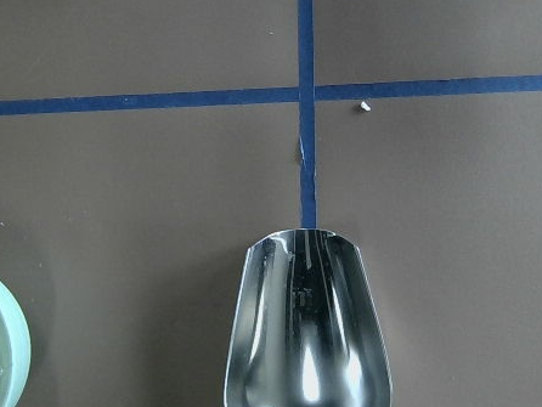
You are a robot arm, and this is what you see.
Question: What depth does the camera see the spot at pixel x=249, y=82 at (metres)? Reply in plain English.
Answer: From the viewpoint of this photo, the spot at pixel x=249, y=82 is 0.378 m away.

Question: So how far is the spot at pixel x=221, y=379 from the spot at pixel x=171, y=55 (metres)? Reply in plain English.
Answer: The segment joining the spot at pixel x=221, y=379 and the spot at pixel x=171, y=55 has a length of 0.220 m.

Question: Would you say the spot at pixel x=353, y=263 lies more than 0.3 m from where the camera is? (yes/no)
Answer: Yes

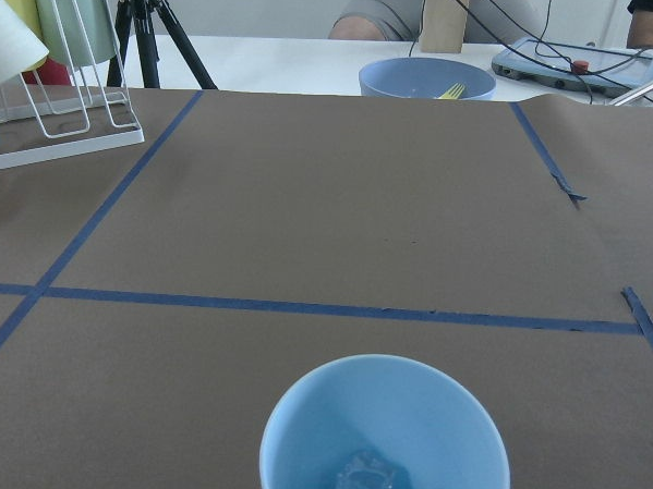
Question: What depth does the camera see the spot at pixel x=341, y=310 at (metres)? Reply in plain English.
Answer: From the viewpoint of this photo, the spot at pixel x=341, y=310 is 0.332 m away.

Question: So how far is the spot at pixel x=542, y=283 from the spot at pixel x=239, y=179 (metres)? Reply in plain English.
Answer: The segment joining the spot at pixel x=542, y=283 and the spot at pixel x=239, y=179 has a length of 0.275 m.

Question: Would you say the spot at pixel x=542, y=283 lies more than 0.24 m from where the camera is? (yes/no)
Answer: Yes

